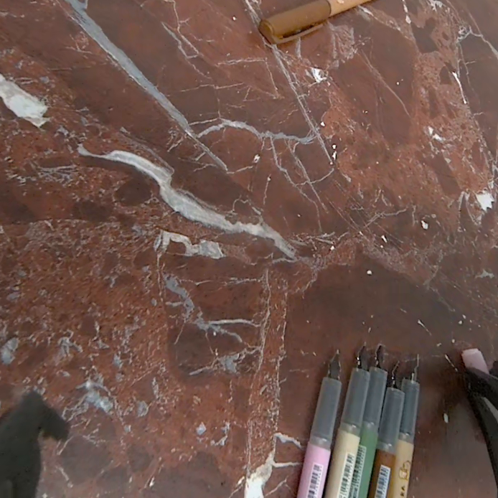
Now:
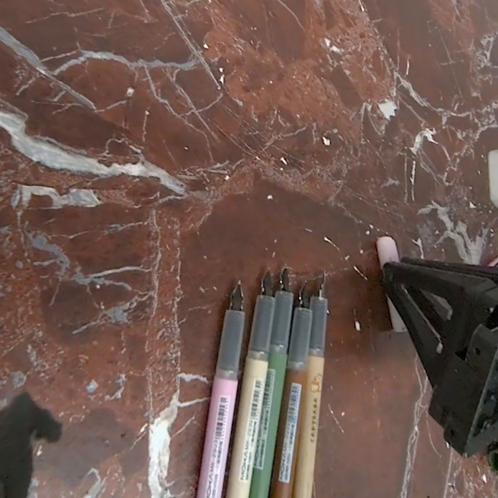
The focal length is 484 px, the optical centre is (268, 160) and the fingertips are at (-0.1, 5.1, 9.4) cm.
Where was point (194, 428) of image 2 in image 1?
[285, 491]
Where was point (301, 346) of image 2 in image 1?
[391, 427]
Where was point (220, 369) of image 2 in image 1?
[314, 436]
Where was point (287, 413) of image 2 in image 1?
[374, 496]
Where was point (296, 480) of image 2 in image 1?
out of view
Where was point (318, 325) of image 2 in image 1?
[409, 409]
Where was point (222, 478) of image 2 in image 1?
out of view
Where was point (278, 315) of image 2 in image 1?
[371, 391]
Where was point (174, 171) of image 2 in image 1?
[287, 235]
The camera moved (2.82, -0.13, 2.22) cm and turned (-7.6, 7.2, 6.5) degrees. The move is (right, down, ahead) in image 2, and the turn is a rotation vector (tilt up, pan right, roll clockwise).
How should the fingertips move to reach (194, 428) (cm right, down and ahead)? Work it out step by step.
Match in image 1: (285, 491)
Lens distortion: small
Without the rotation = (285, 491) rotated by (7.6, -7.2, -6.5) degrees = (256, 404)
Disparity in x = 256 − 194 = 62 px
Pixels from centre = 256 − 268 = -12 px
Depth = (focal length × move right − pixels from centre × move ahead) / disparity = (484 × 2.82 − (-12) × 2.22) / 62 = (1364.88 − (-26.64)) / 62 = 1391.52 / 62 = 22.4 cm
Right of the camera ≈ -3.4 cm
Down from the camera ≈ 11.6 cm
Offset = (right, down, depth) − fingertips = (-3.4, 11.6, 22.4) − (-0.1, 5.1, 9.4) = (-3.3, 6.5, 13.0) cm
Would the fingertips close on that exact spot? no
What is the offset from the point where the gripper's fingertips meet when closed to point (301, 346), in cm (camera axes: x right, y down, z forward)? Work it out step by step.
Match in image 1: (391, 427)
Lens distortion: small
Without the rotation = (391, 427) rotated by (7.6, -7.2, -6.5) degrees = (346, 332)
Disparity in x = 346 − 301 = 45 px
Pixels from centre = 346 − 268 = 78 px
Depth = (focal length × move right − pixels from centre × move ahead) / disparity = (484 × 2.82 − 78 × 2.22) / 45 = (1364.88 − 173.16) / 45 = 1191.72 / 45 = 26.5 cm
Right of the camera ≈ 1.8 cm
Down from the camera ≈ 9.5 cm
Offset = (right, down, depth) − fingertips = (1.8, 9.5, 26.5) − (-0.1, 5.1, 9.4) = (1.9, 4.4, 17.1) cm
Would the fingertips close on that exact spot? no
